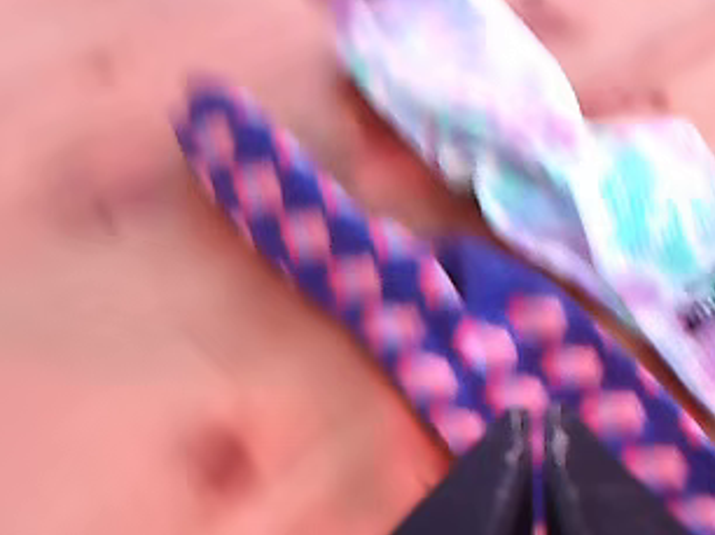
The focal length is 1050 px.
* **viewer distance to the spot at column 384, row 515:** 38.6 cm
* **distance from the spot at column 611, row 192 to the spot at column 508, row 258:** 5.3 cm
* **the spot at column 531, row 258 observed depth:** 45.9 cm
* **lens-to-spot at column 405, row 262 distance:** 42.4 cm
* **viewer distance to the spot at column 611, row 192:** 44.8 cm
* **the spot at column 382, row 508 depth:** 38.7 cm
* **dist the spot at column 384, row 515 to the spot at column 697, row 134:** 26.4 cm
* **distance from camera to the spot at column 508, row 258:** 45.9 cm
